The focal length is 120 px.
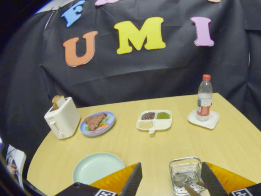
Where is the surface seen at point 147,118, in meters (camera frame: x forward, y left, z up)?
(0.585, -0.080, -0.112)

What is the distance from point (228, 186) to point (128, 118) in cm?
61.2

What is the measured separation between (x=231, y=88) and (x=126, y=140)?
2.960ft

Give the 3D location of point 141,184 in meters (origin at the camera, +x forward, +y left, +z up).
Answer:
(0.268, -0.004, -0.275)

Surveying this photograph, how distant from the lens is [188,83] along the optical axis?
2.863ft

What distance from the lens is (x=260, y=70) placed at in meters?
0.474

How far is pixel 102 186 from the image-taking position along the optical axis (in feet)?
0.262

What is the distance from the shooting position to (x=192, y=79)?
854 mm

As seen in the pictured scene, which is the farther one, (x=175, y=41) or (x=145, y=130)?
(x=175, y=41)

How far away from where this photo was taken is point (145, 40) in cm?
82.2

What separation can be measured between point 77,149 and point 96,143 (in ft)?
0.355

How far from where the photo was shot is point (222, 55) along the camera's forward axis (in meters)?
0.686

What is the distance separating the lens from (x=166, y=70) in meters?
0.872

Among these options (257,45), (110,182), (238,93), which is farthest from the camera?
(238,93)

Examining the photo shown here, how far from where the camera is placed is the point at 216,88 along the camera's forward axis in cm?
81.5

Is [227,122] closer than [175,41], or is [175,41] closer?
[227,122]

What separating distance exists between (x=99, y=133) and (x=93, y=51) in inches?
27.80
